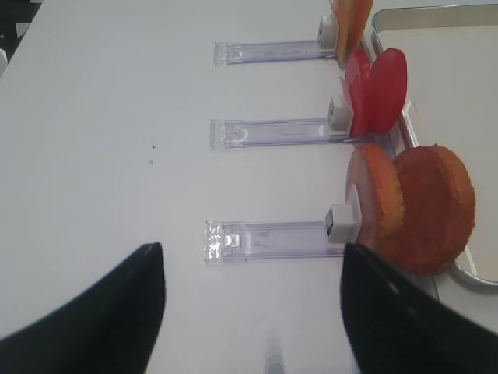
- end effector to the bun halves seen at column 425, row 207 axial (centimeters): 14.6
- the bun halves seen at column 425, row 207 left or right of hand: right
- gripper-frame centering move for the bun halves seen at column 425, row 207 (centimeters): 12.8 right and 5.8 down
